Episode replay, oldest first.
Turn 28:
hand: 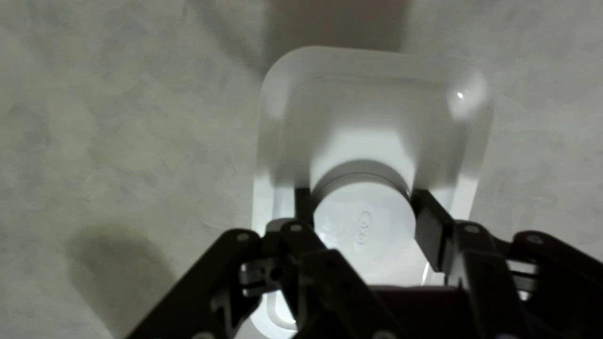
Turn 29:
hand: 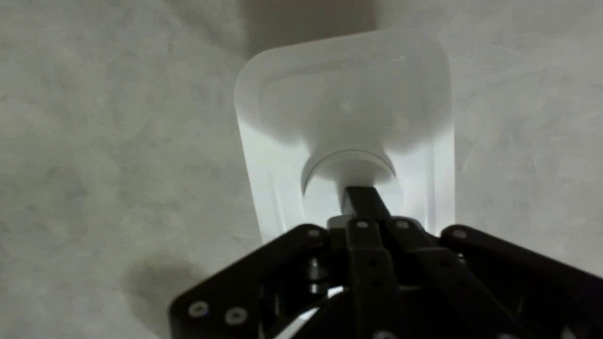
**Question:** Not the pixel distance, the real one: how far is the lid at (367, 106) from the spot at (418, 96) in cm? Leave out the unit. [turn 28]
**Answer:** 2

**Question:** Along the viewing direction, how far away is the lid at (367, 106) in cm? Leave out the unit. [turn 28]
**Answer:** 16

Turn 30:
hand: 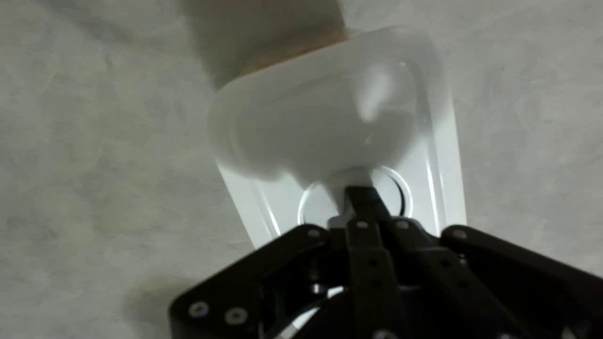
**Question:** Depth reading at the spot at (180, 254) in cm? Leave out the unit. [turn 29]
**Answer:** 40

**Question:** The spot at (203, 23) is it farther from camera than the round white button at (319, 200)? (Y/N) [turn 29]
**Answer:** Y

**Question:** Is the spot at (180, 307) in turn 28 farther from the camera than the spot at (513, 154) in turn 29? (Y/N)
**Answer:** N

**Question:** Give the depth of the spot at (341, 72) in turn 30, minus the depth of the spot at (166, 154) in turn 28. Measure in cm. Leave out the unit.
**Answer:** -20

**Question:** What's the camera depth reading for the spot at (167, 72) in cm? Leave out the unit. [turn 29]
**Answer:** 33

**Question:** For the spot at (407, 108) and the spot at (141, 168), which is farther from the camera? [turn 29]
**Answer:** spot at (141, 168)

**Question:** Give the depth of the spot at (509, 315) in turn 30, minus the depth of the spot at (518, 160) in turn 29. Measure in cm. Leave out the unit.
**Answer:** -26

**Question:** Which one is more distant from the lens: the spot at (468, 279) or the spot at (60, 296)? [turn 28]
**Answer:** spot at (60, 296)

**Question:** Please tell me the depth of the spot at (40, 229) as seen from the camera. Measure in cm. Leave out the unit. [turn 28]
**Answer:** 38

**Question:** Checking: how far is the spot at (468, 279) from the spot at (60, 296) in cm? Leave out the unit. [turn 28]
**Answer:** 47

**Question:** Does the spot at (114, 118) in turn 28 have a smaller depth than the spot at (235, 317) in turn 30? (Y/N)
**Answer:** N

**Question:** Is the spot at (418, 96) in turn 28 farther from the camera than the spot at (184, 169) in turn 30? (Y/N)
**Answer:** N

